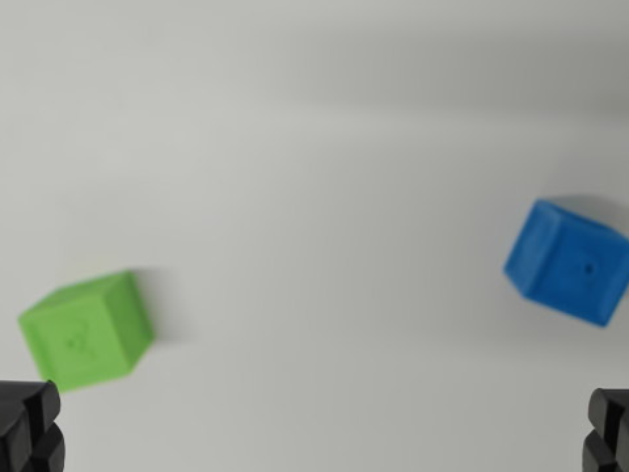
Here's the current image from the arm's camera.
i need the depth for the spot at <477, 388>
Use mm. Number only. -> 463
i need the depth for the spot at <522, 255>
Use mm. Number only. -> 420
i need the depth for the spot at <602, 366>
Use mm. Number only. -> 453
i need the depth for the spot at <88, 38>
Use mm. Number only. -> 427
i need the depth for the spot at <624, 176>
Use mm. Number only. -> 423
